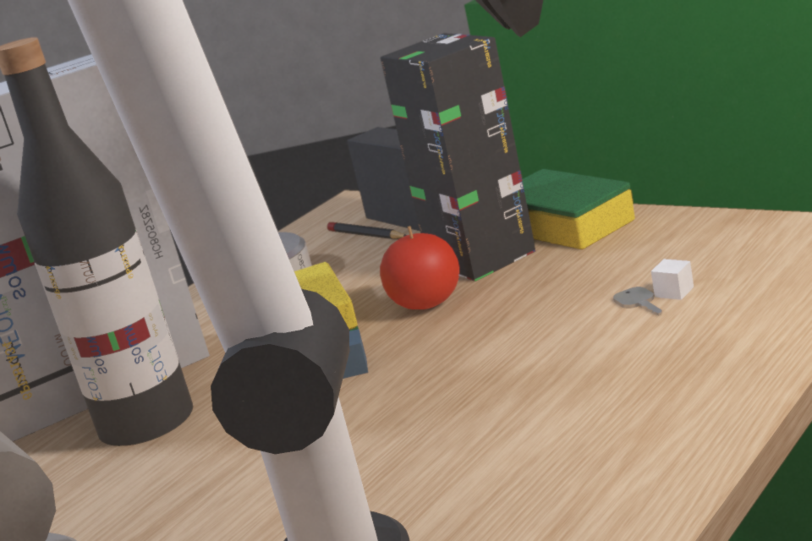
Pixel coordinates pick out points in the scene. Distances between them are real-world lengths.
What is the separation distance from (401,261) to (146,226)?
20.6 cm

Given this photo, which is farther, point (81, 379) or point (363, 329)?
point (363, 329)

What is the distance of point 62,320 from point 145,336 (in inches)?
2.38

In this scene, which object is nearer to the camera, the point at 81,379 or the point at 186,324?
the point at 81,379

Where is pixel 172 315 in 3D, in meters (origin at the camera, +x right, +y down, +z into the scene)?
(-0.192, 0.037, 1.002)

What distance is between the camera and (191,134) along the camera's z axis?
1.830 feet

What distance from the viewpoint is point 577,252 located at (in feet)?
3.480

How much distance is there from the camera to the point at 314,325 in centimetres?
61.5

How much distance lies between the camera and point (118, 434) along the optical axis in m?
0.910

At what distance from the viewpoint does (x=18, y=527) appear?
67.3cm

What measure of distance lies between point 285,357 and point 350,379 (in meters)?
0.349

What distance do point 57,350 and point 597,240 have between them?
1.530 feet

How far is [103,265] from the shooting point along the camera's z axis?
0.861 metres

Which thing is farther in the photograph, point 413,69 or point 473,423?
point 413,69

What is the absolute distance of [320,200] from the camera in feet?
11.875

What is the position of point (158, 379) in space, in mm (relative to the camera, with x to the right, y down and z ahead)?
(-184, 81, 905)

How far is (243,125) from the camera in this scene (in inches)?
165.51
